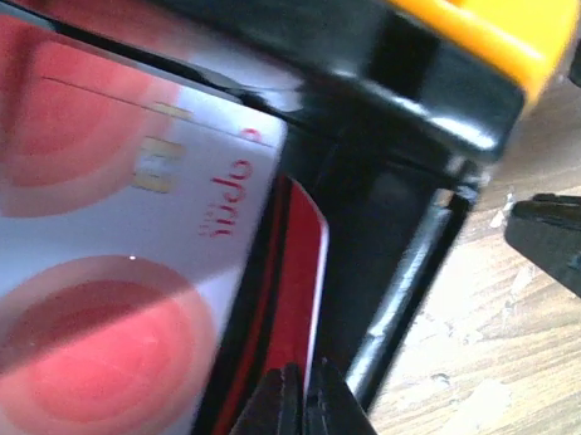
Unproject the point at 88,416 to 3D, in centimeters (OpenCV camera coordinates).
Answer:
(-4.7, 4.7, 11.5)

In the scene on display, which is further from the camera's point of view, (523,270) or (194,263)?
(523,270)

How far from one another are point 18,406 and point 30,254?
0.037m

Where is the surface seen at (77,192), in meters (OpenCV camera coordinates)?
(-0.043, -0.005, 0.099)

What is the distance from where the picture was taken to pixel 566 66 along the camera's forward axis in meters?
0.151

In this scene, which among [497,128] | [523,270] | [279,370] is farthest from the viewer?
[523,270]

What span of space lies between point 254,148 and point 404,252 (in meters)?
0.040

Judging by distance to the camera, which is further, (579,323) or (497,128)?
(579,323)

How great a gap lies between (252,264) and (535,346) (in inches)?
4.72

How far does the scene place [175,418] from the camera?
124 millimetres

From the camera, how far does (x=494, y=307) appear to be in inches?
6.57

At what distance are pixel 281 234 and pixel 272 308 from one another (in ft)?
0.056

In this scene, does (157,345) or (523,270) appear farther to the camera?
(523,270)

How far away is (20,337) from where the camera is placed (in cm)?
10.5

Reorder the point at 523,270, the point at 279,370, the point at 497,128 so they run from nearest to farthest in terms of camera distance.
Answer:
the point at 497,128 < the point at 279,370 < the point at 523,270

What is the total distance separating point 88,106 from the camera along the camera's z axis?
9.4cm

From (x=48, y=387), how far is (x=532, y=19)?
116mm

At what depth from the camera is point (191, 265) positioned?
11.4cm

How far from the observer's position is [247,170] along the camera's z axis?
11.2cm

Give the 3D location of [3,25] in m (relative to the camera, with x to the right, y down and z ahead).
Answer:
(-0.050, -0.034, 0.087)

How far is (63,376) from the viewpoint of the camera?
0.111 metres

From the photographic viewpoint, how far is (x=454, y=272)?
6.20 inches

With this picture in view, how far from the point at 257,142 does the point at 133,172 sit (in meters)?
0.027
